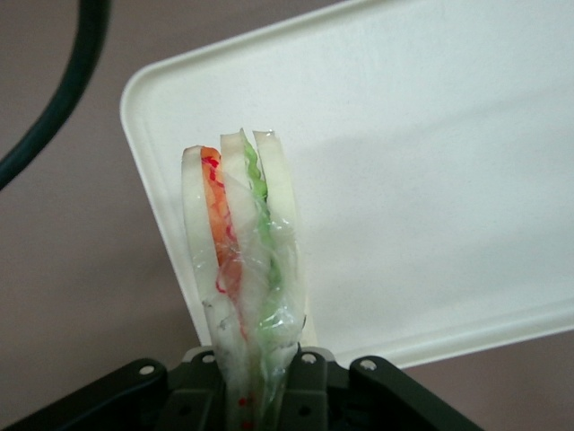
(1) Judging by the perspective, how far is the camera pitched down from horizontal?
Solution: approximately 79°
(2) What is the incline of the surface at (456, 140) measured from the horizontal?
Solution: approximately 1°
